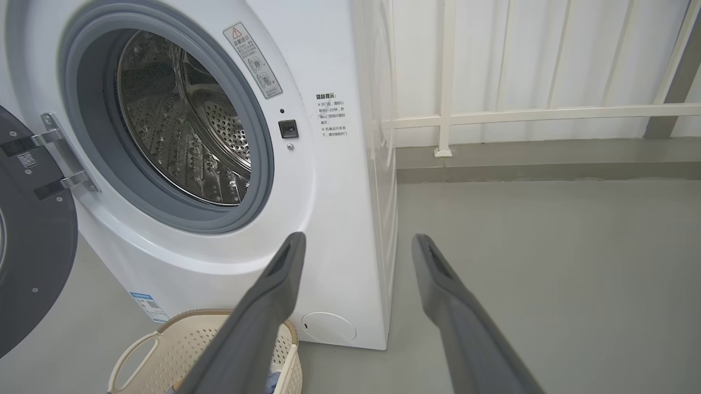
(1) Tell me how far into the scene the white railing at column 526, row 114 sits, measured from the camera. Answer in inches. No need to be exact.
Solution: 39 inches
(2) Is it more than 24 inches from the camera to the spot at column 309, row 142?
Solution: no
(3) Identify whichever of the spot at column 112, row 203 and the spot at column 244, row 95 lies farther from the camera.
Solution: the spot at column 112, row 203
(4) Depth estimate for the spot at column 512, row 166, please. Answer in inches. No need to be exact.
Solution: 39 inches
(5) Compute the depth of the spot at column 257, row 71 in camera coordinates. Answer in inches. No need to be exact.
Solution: 11 inches
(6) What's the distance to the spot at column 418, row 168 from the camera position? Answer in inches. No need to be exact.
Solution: 42 inches
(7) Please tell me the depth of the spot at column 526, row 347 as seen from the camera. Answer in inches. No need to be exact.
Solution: 19 inches
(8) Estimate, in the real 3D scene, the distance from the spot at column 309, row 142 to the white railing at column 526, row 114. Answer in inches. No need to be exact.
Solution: 40 inches
